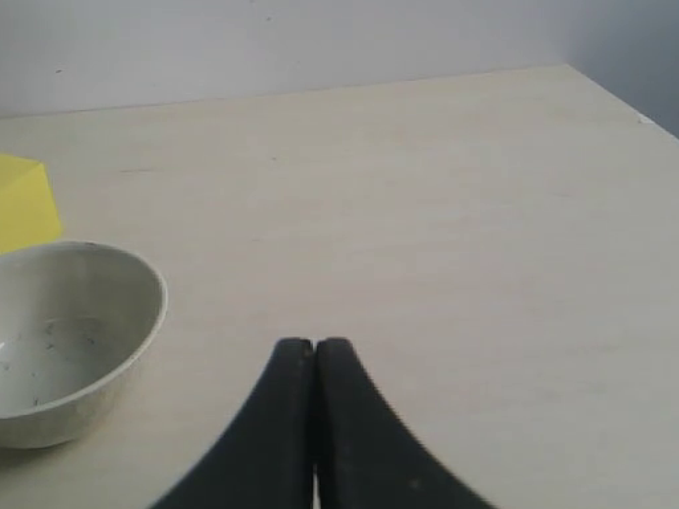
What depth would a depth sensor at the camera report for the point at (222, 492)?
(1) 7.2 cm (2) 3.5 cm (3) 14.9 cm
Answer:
1
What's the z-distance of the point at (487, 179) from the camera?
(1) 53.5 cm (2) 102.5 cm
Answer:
1
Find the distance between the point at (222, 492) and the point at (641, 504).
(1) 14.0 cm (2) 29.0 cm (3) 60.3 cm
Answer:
2
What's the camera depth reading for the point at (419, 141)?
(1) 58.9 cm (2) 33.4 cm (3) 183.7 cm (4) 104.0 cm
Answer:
1
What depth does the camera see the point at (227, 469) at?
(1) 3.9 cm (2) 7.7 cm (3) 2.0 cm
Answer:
2
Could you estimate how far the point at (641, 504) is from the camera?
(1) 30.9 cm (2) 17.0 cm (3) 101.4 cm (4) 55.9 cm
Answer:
1
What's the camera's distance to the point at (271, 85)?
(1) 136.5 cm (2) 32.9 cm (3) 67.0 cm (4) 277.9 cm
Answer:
3
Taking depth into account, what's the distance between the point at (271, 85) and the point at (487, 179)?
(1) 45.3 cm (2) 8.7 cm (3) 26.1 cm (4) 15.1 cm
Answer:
3
